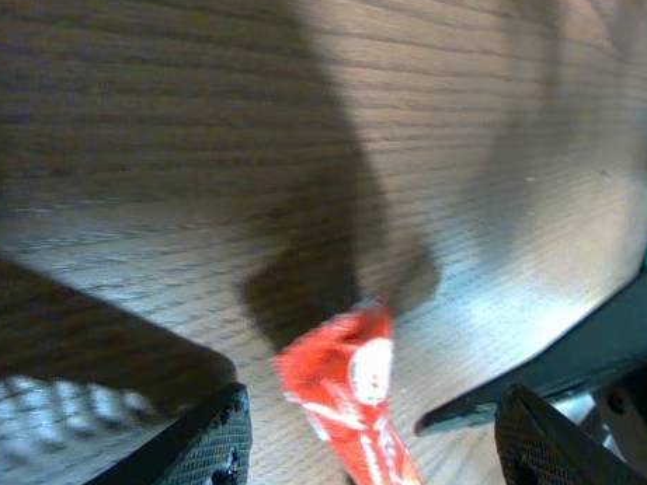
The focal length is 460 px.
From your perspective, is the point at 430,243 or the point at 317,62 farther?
the point at 430,243

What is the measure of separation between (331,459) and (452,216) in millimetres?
83

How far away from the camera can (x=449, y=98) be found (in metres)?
0.119

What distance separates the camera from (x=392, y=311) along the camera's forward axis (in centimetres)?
13.4

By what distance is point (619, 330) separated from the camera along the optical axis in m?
0.105

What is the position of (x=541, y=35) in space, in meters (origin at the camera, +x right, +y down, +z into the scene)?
(0.070, -0.067, 0.140)

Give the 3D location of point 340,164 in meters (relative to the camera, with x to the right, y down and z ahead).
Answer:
(0.004, -0.017, 0.100)

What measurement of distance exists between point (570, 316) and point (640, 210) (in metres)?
0.130

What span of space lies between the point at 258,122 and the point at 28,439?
62 millimetres

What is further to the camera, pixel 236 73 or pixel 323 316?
pixel 323 316

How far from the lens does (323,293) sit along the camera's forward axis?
0.361 feet

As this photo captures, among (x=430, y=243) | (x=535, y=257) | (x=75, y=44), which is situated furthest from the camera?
(x=535, y=257)

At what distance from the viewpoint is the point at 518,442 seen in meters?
0.078

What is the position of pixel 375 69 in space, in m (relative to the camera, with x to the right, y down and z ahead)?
(0.011, -0.037, 0.098)

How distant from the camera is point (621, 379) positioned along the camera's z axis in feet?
0.454

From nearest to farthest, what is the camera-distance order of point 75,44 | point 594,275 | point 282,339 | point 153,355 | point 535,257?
1. point 75,44
2. point 153,355
3. point 282,339
4. point 535,257
5. point 594,275

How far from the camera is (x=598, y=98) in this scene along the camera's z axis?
195 millimetres

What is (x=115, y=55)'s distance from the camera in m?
0.065

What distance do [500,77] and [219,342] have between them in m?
0.109

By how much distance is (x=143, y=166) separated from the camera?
2.85 inches

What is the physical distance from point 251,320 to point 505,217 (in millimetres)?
112

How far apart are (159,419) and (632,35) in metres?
0.245
